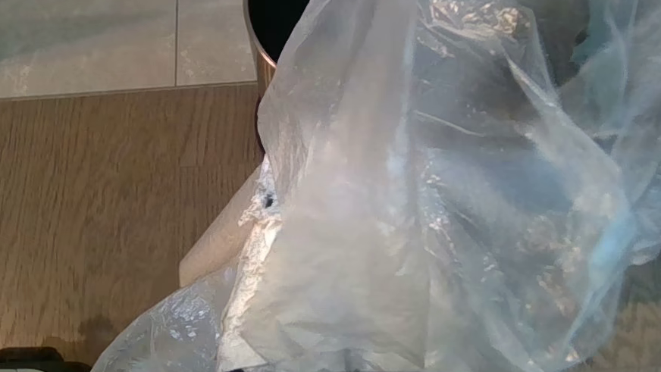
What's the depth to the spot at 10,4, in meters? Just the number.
0.772
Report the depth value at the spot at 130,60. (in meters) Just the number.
0.759
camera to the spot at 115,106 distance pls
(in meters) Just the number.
0.736
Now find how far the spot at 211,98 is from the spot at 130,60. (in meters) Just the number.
0.153
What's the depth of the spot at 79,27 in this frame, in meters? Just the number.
0.769
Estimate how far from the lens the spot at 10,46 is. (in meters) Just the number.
0.751
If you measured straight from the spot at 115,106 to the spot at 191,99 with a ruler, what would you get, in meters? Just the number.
0.121
